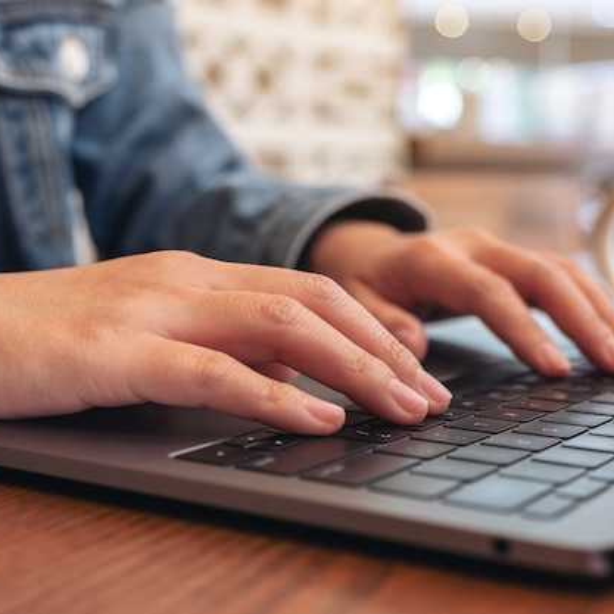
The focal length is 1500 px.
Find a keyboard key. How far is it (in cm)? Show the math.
Location: (305, 455)
Edges: (239, 467), (368, 442)
Span in pixels = sqrt((368 - 239)^2 + (467 - 442)^2) = 131 px
Actual span: about 3.7 cm
Depth = focal length * actual span / span in pixels = 1500 * 3.7 / 131 = 42.4 cm
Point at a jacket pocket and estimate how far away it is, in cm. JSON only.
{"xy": [47, 59], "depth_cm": 82.5}
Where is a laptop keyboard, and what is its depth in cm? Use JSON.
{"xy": [510, 436], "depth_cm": 44.1}
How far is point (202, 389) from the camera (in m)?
0.45
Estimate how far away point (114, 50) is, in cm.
85.8
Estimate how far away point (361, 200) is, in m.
0.73
